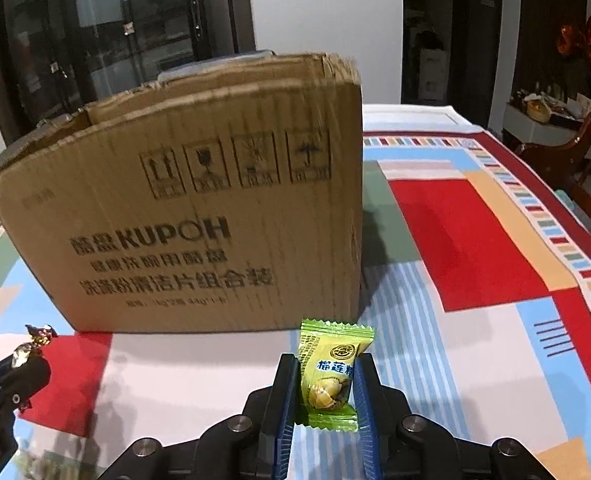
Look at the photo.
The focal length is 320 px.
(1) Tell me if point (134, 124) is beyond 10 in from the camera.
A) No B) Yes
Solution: A)
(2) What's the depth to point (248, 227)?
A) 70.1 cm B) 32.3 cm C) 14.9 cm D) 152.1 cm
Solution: C)
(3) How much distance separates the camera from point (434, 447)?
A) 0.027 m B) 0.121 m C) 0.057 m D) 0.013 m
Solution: C)
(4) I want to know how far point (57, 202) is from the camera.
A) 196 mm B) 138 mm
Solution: B)
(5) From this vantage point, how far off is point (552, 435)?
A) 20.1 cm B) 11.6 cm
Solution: B)
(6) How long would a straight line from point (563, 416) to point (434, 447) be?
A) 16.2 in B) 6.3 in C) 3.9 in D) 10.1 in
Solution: B)
